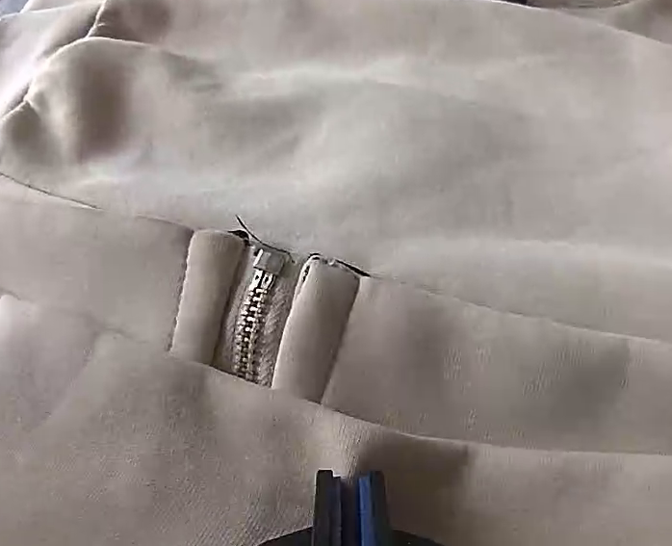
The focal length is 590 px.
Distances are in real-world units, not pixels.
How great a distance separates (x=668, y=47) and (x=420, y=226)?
0.471 feet

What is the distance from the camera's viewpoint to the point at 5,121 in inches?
8.18

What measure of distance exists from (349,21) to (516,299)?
5.45 inches

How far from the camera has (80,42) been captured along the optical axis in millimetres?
221

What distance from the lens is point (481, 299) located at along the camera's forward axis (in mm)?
147

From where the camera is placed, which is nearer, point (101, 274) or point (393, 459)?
point (393, 459)

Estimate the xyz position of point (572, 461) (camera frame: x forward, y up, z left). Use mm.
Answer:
(120, -41, -53)

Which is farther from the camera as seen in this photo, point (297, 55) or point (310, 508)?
point (297, 55)

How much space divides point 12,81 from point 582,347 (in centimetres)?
25.5

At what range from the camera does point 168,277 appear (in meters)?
0.157

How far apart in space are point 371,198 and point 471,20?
10.1 centimetres

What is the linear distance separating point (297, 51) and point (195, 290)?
116 mm

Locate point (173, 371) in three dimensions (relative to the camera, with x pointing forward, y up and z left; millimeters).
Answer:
(140, -23, 40)

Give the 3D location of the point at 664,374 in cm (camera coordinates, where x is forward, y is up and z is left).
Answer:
(12.6, -2.3, -7.9)

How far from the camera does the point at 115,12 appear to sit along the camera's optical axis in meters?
0.244

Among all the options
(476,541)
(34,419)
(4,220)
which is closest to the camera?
(476,541)

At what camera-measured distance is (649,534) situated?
10.8cm

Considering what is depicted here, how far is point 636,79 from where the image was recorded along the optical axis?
197 millimetres

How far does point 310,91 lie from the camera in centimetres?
20.2

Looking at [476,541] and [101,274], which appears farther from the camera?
[101,274]

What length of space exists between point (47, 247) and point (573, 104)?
0.596 feet

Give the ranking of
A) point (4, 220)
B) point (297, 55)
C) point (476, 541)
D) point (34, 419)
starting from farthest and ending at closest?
1. point (297, 55)
2. point (4, 220)
3. point (34, 419)
4. point (476, 541)

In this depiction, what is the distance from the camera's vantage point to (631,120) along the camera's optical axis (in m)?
0.187
